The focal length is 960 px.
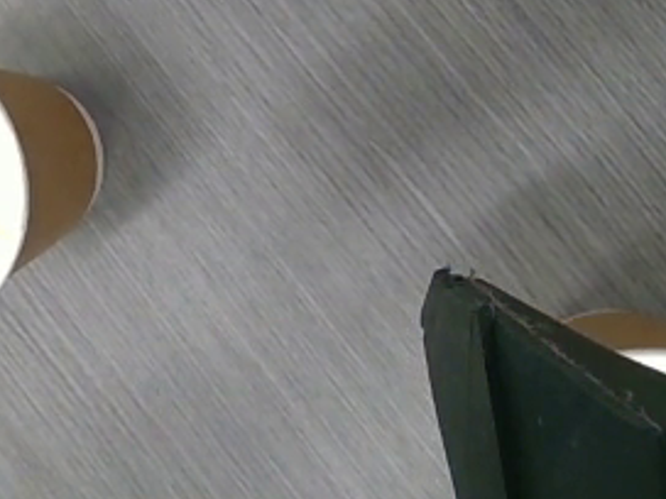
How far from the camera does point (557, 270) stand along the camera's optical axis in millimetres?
335

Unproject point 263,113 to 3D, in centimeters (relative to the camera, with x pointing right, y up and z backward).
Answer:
(-2.5, 4.8, -33.9)

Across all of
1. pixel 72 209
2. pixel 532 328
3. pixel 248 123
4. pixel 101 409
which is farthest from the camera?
pixel 101 409

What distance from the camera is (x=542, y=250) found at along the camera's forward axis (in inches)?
13.15

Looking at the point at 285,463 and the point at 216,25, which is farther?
the point at 285,463

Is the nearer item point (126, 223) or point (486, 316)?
point (486, 316)

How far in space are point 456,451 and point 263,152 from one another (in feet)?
0.676

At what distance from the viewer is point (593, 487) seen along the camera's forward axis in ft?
0.336

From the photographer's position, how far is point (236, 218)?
347mm

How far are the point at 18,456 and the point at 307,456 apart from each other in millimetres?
119

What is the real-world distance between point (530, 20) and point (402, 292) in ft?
0.329

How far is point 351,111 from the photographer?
13.15 inches

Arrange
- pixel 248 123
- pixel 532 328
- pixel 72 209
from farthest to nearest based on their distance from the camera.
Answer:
pixel 248 123 → pixel 72 209 → pixel 532 328

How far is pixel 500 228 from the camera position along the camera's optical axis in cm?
33.5

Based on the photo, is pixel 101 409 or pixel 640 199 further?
pixel 101 409

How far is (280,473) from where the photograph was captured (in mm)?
364

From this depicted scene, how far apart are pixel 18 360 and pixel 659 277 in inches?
9.27

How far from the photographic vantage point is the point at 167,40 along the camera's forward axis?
338 millimetres

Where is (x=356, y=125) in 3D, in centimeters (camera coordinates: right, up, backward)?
(0.7, 4.3, -33.5)

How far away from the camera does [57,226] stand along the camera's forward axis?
30.1cm

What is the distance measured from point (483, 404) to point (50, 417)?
0.277 meters

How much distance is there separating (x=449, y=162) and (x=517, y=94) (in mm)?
31

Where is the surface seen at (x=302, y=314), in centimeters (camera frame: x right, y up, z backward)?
(-1.2, -2.3, -35.1)
